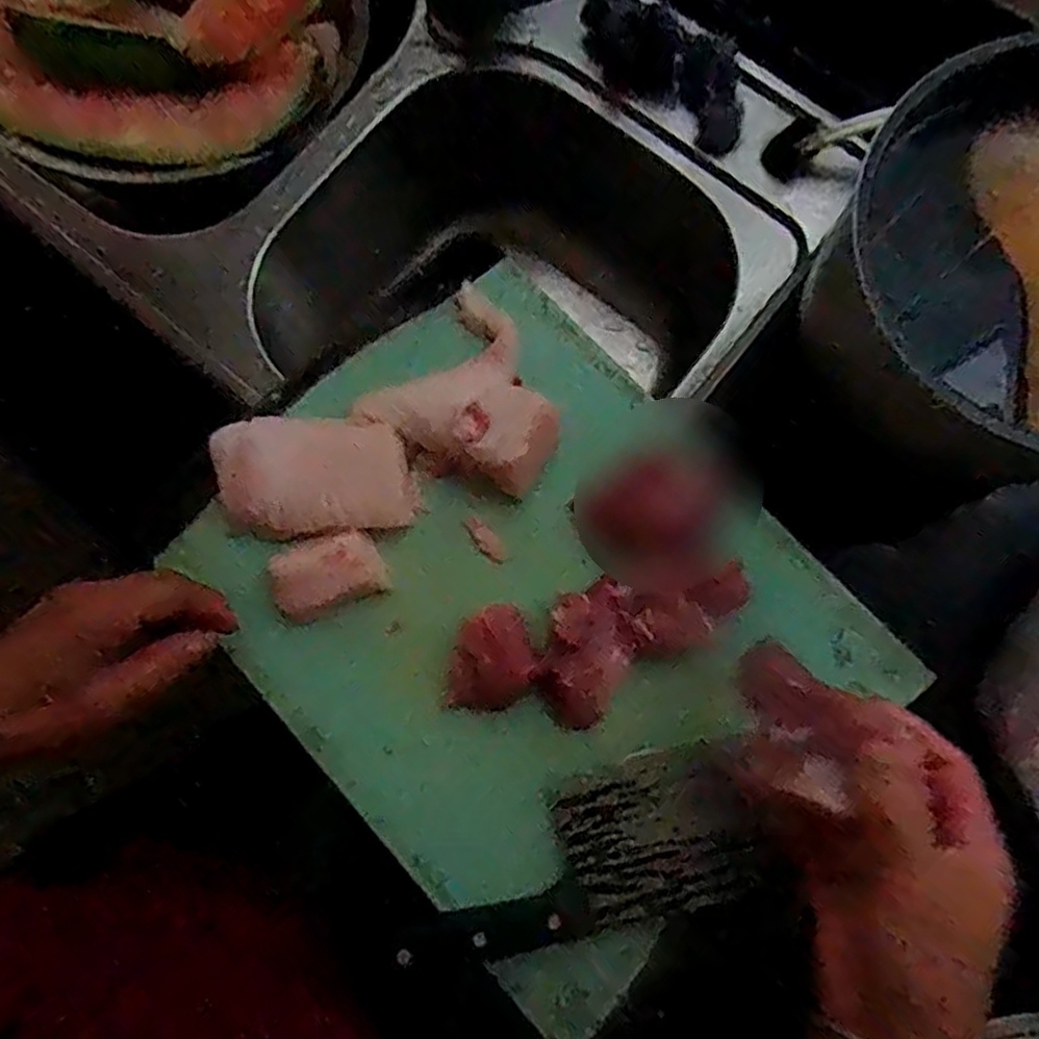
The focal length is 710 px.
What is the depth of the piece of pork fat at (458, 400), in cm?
43.2
